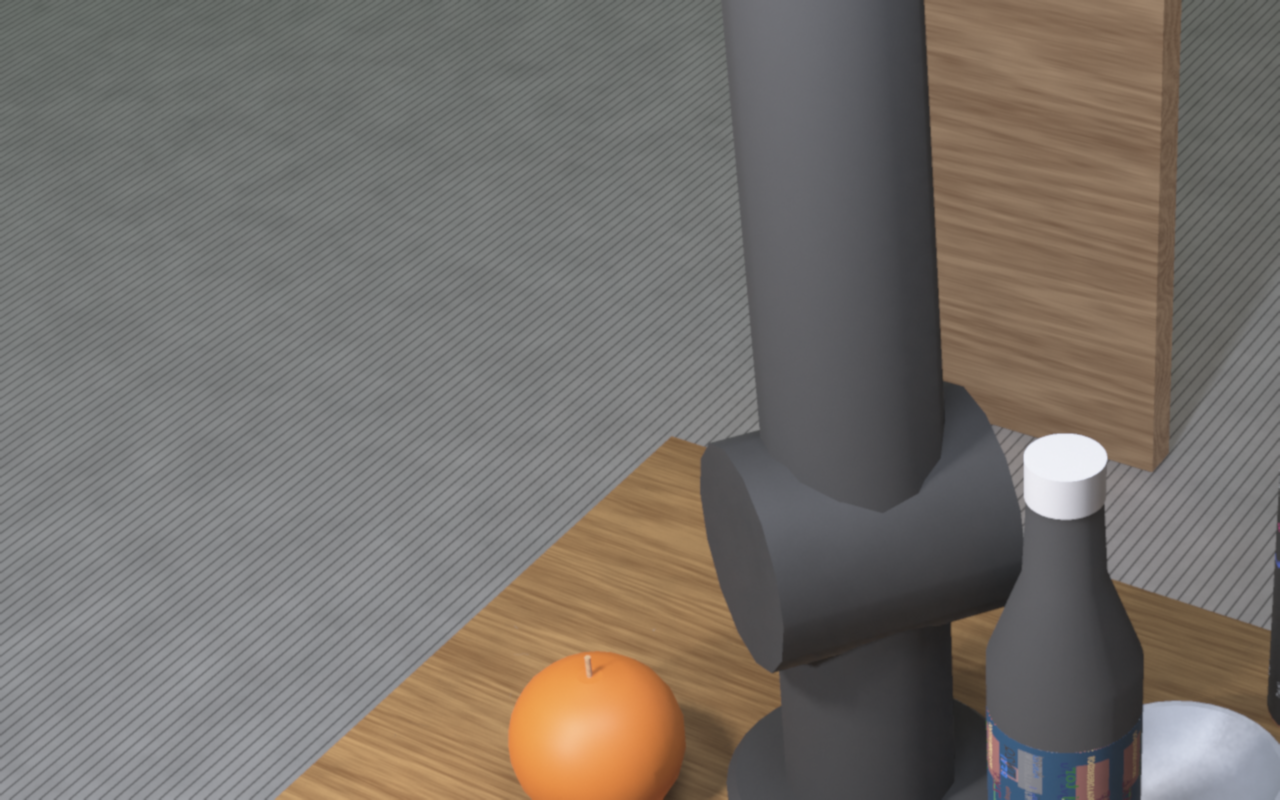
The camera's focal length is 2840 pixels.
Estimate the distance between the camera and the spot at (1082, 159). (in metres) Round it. roughly 2.39 metres
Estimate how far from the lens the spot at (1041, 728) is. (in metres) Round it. roughly 1.07 metres
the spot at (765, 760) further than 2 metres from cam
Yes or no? no
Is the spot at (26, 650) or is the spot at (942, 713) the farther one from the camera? the spot at (26, 650)
